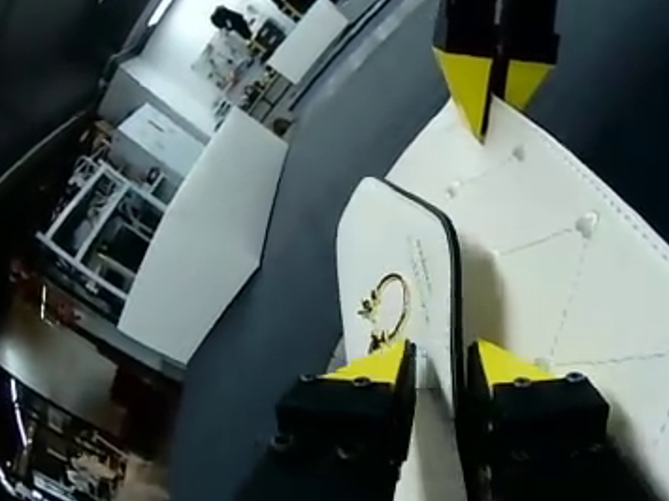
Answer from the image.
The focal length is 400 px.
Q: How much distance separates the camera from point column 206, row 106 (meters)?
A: 5.356
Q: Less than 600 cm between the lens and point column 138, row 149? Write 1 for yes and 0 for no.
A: 1
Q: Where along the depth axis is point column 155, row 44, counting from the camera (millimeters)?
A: 4740
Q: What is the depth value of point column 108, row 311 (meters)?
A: 3.091
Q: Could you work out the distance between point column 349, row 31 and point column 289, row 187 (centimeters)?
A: 89.3
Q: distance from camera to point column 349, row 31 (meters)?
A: 1.252
